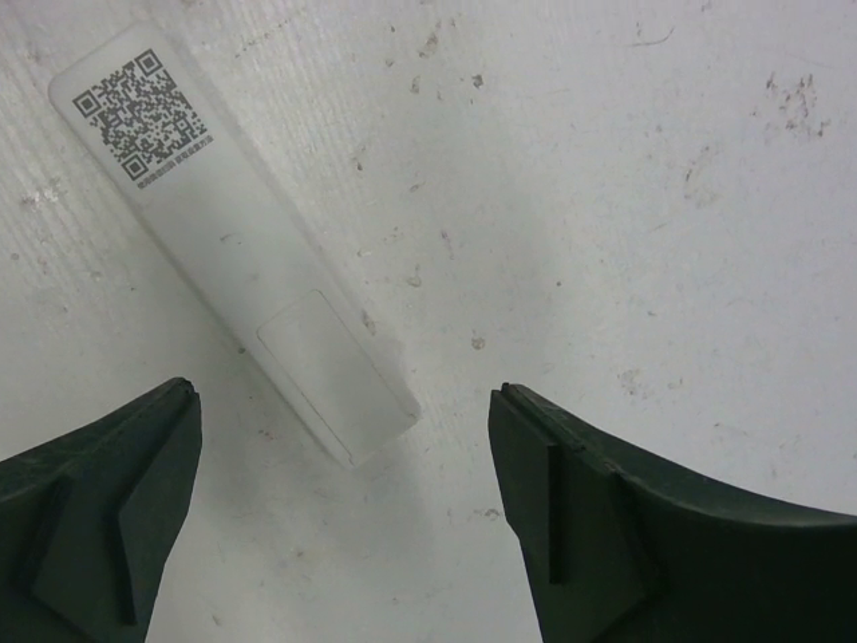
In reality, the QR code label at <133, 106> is one inch wide.
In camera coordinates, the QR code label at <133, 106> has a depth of six inches.
